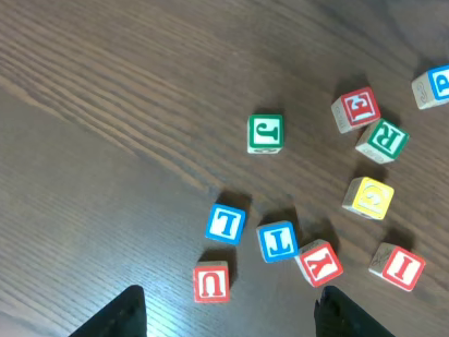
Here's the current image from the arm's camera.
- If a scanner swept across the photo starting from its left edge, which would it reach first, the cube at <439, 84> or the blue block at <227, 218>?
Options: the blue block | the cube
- the blue block
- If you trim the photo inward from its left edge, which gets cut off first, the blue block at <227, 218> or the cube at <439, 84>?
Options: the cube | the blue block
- the blue block
